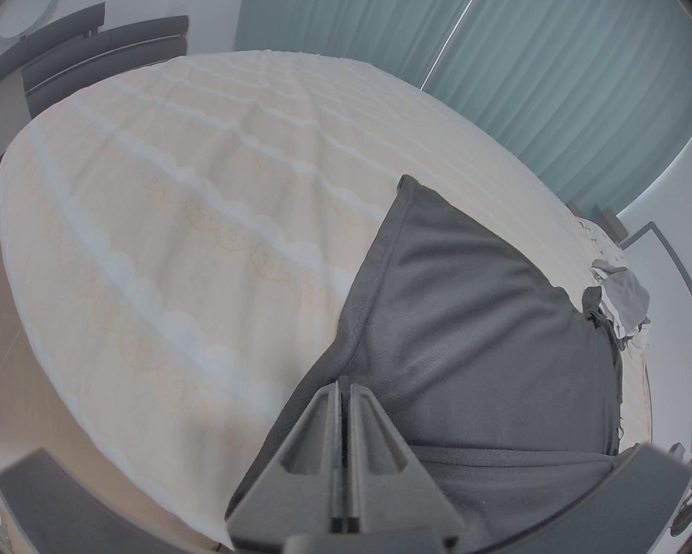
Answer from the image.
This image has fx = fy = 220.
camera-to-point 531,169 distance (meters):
1.122
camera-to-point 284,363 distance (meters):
0.097
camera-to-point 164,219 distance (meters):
0.108
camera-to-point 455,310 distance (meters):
0.142
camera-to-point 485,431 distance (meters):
0.105
